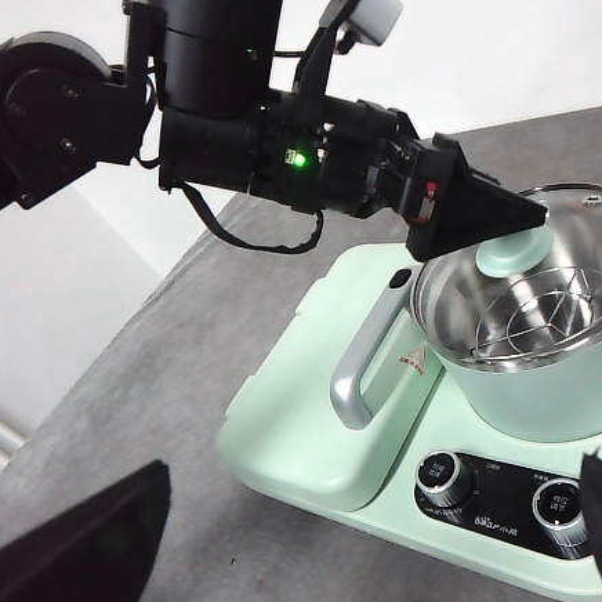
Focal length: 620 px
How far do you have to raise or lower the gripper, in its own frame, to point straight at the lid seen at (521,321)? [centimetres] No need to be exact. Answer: Down 6 cm
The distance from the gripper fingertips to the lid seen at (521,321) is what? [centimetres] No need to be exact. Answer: About 29 cm
